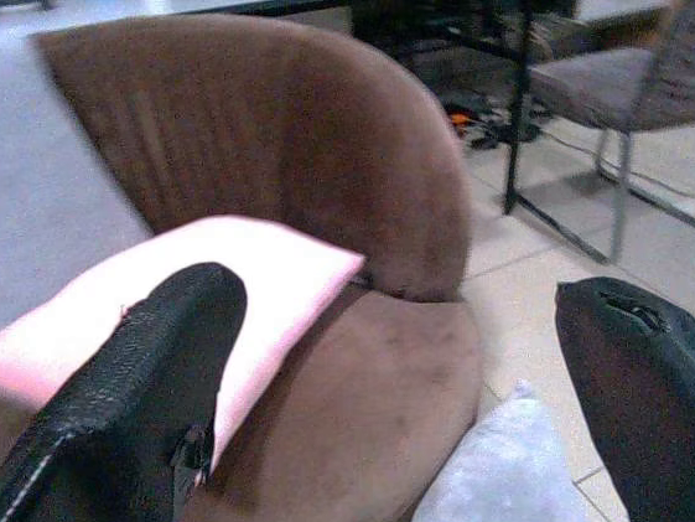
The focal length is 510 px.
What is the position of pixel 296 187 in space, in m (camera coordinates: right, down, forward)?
(-0.080, -0.116, 0.807)

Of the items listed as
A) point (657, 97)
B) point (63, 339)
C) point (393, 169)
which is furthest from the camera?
point (657, 97)

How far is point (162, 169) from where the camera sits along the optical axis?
80.9 cm

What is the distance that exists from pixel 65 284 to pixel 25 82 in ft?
0.89

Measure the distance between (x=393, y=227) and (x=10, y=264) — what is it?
1.549ft

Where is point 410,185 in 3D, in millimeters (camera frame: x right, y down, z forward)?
(83, -100, 670)

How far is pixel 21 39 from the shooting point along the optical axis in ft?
2.27

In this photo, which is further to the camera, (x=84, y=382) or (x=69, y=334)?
(x=69, y=334)

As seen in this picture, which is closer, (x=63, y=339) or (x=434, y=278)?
(x=63, y=339)

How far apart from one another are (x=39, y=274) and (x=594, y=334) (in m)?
0.68

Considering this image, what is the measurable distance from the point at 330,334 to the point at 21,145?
0.45 m

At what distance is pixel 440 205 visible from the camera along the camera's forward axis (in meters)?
0.67

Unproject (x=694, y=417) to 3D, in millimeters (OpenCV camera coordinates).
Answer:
(45, 20, 65)

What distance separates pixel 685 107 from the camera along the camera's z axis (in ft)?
3.77

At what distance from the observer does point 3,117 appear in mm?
629

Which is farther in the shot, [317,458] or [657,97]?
[657,97]

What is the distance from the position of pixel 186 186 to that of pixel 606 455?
2.653 ft

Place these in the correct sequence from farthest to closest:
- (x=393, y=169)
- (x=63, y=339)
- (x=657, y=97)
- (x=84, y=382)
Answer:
(x=657, y=97) > (x=393, y=169) > (x=63, y=339) > (x=84, y=382)

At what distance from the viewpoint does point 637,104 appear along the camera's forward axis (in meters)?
1.15

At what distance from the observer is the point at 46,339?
51.3cm

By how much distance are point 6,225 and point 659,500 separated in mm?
703

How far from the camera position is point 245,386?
507mm

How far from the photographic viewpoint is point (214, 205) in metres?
0.84
